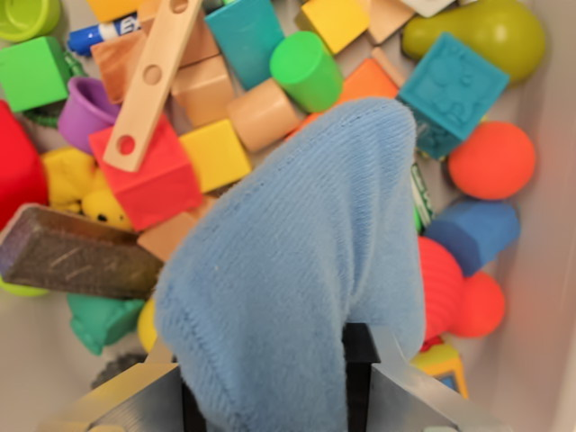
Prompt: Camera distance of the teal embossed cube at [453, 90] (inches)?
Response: Estimated at 11.9 in.

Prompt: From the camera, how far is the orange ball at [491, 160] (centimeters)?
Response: That's 33.0 cm.

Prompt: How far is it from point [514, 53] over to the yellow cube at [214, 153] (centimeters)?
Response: approx 22.2 cm

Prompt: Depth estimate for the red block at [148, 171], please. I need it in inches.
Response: The camera is 12.2 in from the red block at [148, 171].

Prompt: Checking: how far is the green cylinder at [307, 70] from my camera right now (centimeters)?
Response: About 32.0 cm.

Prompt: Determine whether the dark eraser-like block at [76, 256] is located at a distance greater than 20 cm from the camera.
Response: yes

